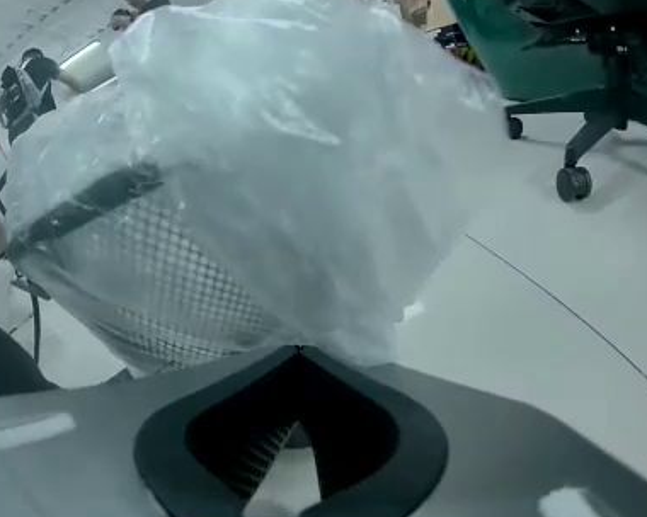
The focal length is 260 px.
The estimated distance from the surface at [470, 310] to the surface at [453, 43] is 1.921 m.
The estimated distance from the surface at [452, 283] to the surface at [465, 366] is 0.123 m.
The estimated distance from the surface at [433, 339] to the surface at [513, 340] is 0.090 m.
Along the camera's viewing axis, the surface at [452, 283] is 0.340 m out.
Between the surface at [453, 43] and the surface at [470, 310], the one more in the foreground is the surface at [470, 310].
